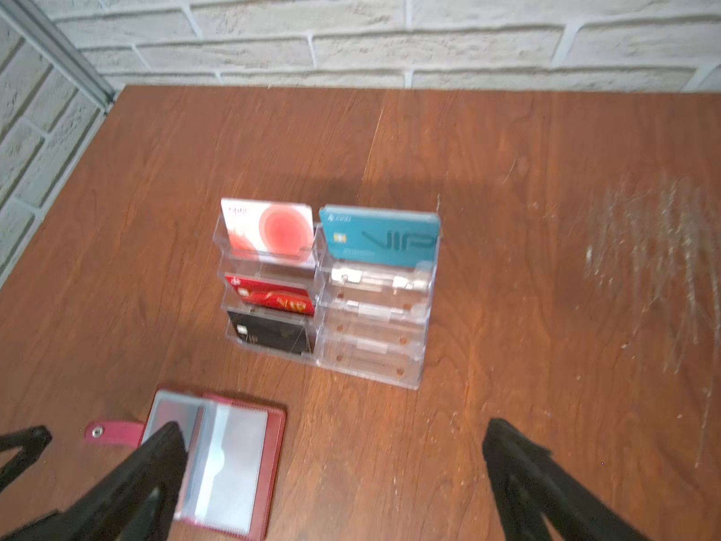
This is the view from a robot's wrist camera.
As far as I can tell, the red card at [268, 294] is 29.4 centimeters from the camera.
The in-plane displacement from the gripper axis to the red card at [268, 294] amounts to 5.9 centimeters left and 6.9 centimeters down.
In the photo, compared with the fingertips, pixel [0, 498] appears lower.
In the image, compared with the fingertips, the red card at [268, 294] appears higher.
